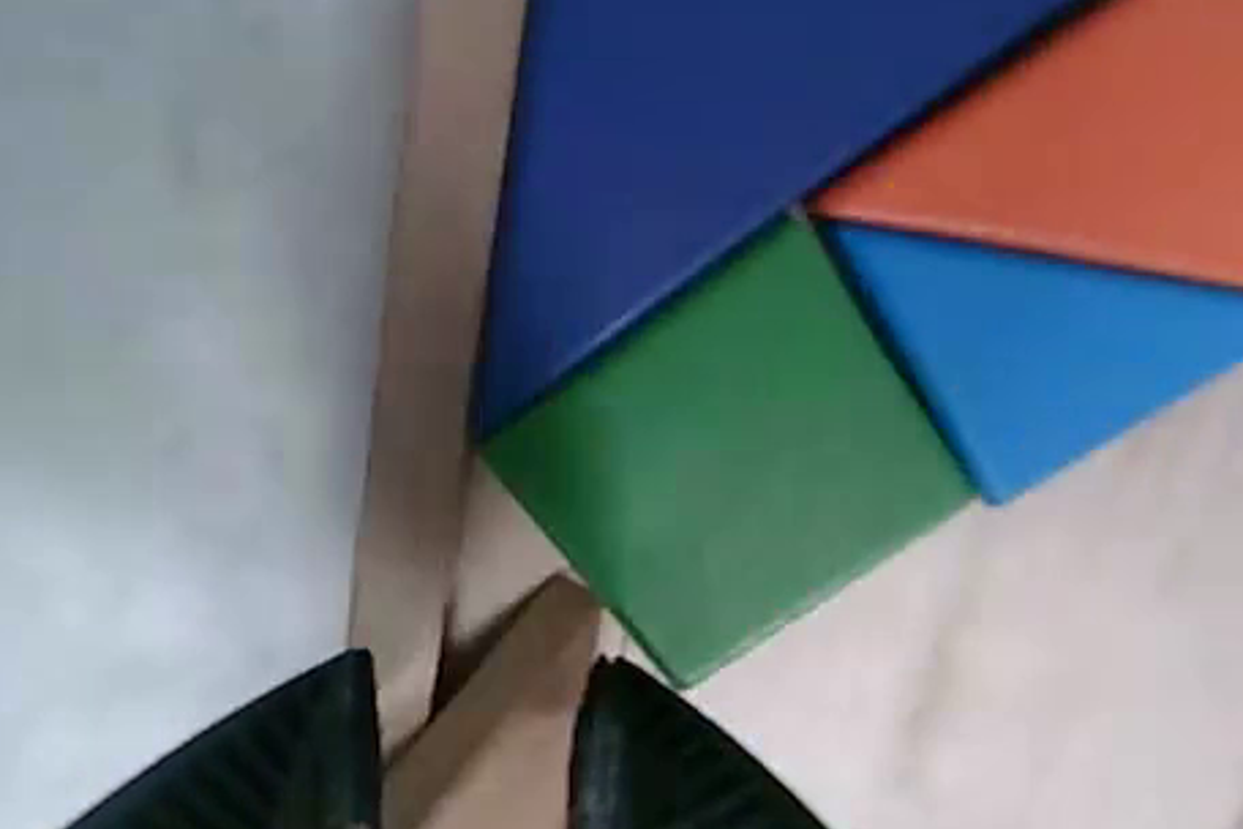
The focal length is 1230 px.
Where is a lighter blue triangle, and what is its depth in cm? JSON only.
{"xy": [1039, 344], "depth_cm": 11.1}
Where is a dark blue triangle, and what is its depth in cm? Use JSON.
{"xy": [718, 85], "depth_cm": 10.5}
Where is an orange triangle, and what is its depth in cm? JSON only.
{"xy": [1097, 113], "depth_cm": 10.6}
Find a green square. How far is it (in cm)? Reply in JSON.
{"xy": [729, 454], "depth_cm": 11.4}
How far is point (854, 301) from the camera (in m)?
0.11
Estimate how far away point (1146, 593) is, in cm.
14.3
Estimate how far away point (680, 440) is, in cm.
11.4
